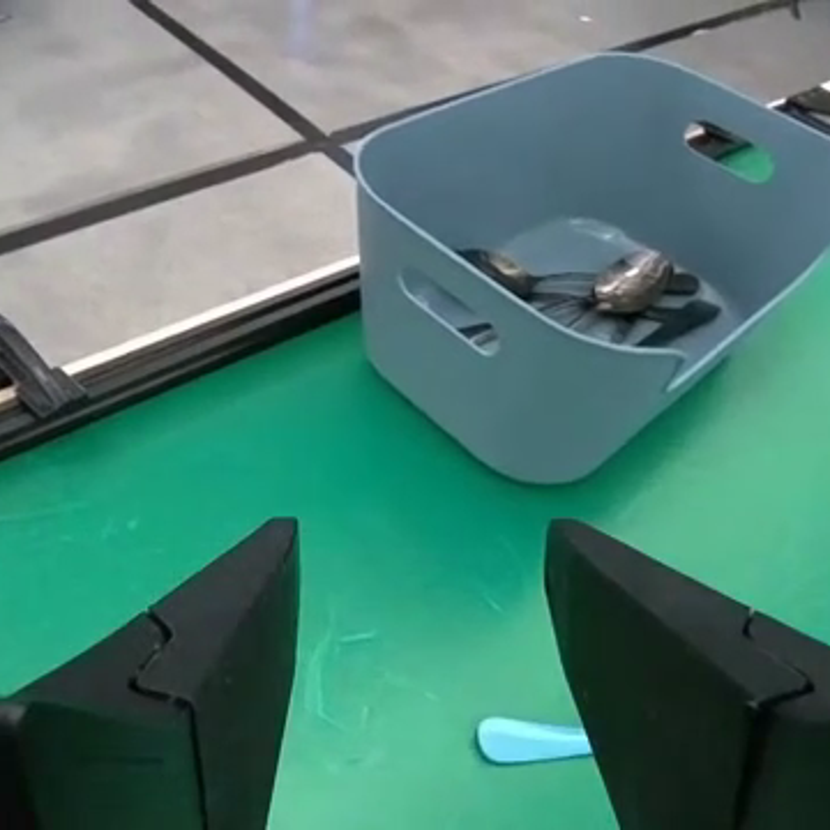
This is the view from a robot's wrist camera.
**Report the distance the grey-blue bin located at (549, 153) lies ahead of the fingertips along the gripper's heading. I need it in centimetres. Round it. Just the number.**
41

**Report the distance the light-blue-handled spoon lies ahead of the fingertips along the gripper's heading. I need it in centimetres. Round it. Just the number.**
14

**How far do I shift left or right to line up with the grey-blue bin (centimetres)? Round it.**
right: 11

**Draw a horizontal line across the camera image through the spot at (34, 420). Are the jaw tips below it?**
yes

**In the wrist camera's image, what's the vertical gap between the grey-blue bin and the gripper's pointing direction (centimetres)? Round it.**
up: 5

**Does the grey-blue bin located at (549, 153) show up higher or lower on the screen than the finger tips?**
higher

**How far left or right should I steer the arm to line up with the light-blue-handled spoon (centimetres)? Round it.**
right: 5

